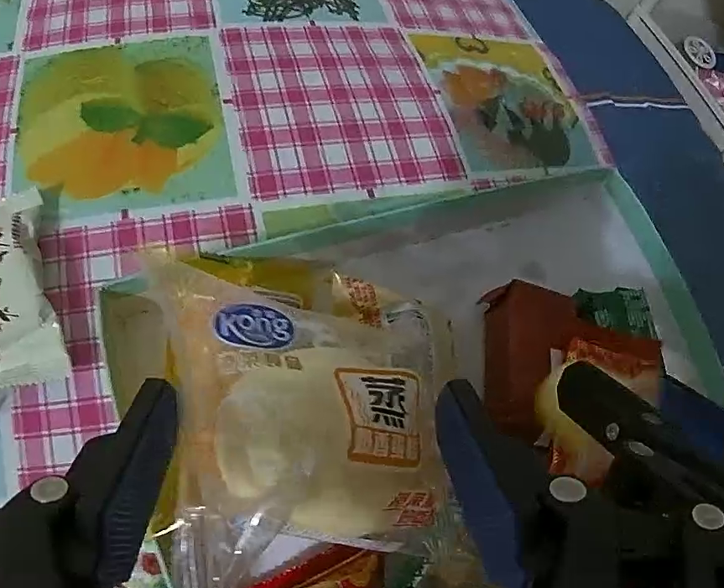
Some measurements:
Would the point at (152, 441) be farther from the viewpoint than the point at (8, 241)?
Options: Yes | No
No
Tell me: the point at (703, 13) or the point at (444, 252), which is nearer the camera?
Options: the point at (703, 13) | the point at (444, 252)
the point at (444, 252)
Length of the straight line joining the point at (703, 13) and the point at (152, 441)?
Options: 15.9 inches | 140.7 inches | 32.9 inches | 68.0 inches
32.9 inches
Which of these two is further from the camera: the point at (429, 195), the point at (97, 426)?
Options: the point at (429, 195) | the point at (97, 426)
the point at (429, 195)
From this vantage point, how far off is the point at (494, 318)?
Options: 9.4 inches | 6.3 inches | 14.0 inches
9.4 inches
